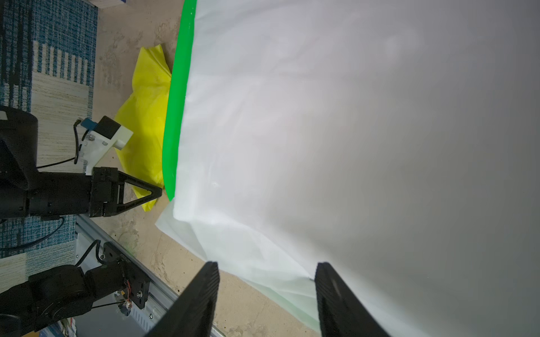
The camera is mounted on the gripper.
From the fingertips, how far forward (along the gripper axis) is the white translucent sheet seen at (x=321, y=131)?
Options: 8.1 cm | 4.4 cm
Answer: 4.4 cm
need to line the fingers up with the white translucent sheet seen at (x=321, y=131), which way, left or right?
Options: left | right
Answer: right
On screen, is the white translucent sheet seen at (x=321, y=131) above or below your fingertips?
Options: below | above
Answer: above
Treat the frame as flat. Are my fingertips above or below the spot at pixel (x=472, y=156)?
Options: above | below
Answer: below
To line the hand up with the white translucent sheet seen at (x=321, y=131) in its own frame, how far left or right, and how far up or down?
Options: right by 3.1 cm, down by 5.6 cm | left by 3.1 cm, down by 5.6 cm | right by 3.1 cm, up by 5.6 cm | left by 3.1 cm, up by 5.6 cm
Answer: right by 3.1 cm, up by 5.6 cm
